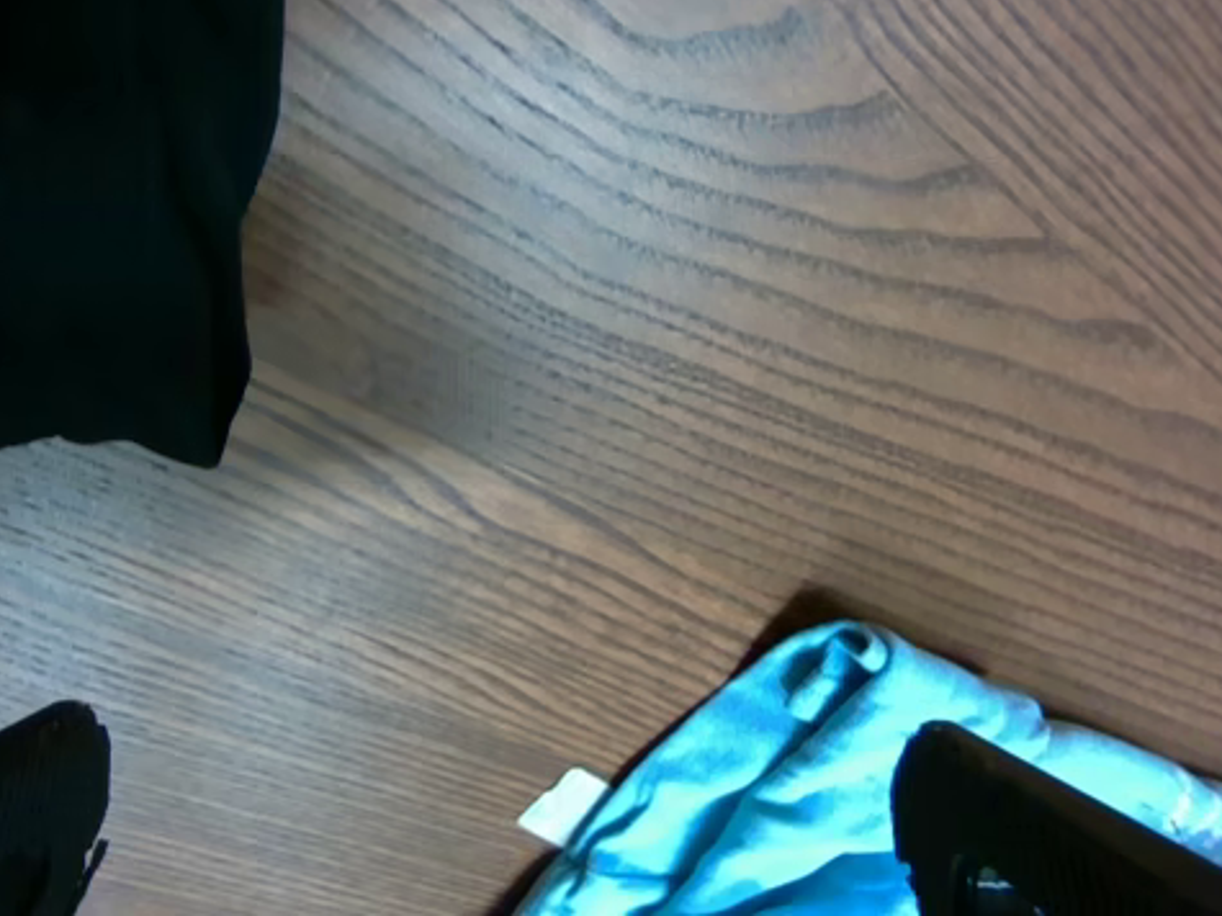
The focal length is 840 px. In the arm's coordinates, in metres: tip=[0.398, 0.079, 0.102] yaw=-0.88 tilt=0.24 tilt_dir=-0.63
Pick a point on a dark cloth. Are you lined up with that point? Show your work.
Dark cloth: at (101, 88)
Where the gripper would land: (394, 419)
Gap right in the picture ≈ -0.040 m
Gap up in the picture ≈ 0.069 m
Picture right, in the arm's axes = (cos(yaw), sin(yaw)) = (cos(-0.88), sin(-0.88)) = (0.637, -0.771)
Picture up, in the arm's axes = (-sin(yaw), cos(yaw)) = (0.771, 0.637)
Move = gap right * picture right + gap up * picture up = -0.040 * (0.637, -0.771) + 0.069 * (0.771, 0.637) = (0.028, 0.075) m
Target = tip + move = (0.398, 0.079) + (0.028, 0.075) = (0.426, 0.154) m
Distance to move = sqrt(0.028^2 + 0.075^2) = 0.080 m
Lined up (within 0.02 m)? 0.080 >= 0.02, so no
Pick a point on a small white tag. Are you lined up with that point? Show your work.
Small white tag: at (559, 811)
Where the gripper would land: (394, 419)
Gap right in the picture ≈ 0.045 m
Gap up in the picture ≈ -0.132 m
Picture right, in the arm's axes = (cos(yaw), sin(yaw)) = (cos(-0.88), sin(-0.88)) = (0.637, -0.771)
Picture up, in the arm's axes = (-sin(yaw), cos(yaw)) = (0.771, 0.637)
Move = gap right * picture right + gap up * picture up = 0.045 * (0.637, -0.771) + (-0.132) * (0.771, 0.637) = (-0.073, -0.119) m
Target = tip + move = (0.398, 0.079) + (-0.073, -0.119) = (0.325, -0.040) m
Distance to move = sqrt((-0.073)^2 + (-0.119)^2) = 0.140 m
Lined up (within 0.02 m)? 0.140 >= 0.02, so no
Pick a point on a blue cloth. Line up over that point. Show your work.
Blue cloth: at (742, 829)
Where the gripper would land: (394, 419)
Gap right in the picture ≈ 0.097 m
Gap up in the picture ≈ -0.134 m
Picture right, in the arm's axes = (cos(yaw), sin(yaw)) = (cos(-0.88), sin(-0.88)) = (0.637, -0.771)
Picture up, in the arm's axes = (-sin(yaw), cos(yaw)) = (0.771, 0.637)
Move = gap right * picture right + gap up * picture up = 0.097 * (0.637, -0.771) + (-0.134) * (0.771, 0.637) = (-0.042, -0.160) m
Target = tip + move = (0.398, 0.079) + (-0.042, -0.160) = (0.356, -0.081) m
Distance to move = sqrt((-0.042)^2 + (-0.160)^2) = 0.165 m
Already lined up (within 0.02 m)? 0.165 >= 0.02, so no
